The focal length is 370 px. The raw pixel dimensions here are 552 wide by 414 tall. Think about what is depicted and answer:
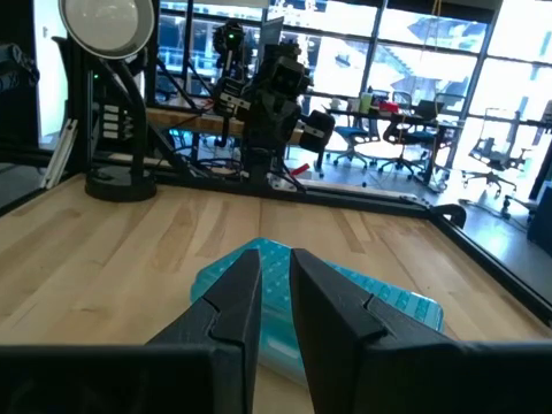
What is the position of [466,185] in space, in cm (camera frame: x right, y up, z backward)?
(197.5, 22.2, -404.4)

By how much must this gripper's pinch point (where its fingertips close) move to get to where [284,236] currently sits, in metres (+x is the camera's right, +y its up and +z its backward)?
(0.010, -0.028, -0.490)

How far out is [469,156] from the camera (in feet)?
13.26

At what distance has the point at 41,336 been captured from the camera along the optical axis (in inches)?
12.23

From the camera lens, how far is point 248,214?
2.168ft

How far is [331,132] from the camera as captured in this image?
59.8cm

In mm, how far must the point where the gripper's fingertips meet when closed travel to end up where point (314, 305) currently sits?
27

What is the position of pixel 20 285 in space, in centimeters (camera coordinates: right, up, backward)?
(-26.7, -8.2, -36.8)

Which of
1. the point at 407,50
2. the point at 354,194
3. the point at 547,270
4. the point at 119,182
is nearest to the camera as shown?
the point at 119,182

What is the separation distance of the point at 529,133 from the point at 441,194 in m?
1.09

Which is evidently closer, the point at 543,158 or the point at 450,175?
the point at 543,158

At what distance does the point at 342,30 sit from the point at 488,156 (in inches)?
77.80

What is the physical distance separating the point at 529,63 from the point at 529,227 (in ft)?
6.38

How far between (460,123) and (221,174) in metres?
3.82

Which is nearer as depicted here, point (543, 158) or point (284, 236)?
point (284, 236)

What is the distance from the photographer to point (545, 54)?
4.00 m

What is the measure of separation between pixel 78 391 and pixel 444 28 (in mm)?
4685

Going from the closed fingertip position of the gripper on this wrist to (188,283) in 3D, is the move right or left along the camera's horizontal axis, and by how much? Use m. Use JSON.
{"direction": "left", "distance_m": 0.104}

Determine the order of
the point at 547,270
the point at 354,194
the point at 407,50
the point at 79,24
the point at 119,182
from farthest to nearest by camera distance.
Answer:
the point at 407,50 > the point at 547,270 > the point at 354,194 > the point at 119,182 > the point at 79,24

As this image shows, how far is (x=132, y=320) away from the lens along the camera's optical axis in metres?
0.35

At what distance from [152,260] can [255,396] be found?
230 mm

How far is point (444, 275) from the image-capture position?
556 mm

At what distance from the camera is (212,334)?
6.0 centimetres

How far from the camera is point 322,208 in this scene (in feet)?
2.46

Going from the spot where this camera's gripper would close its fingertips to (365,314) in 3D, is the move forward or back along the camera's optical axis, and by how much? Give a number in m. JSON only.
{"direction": "back", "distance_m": 0.040}

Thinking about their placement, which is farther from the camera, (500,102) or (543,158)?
(500,102)

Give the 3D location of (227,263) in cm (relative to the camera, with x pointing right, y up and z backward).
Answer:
(-5.0, -5.8, -37.7)
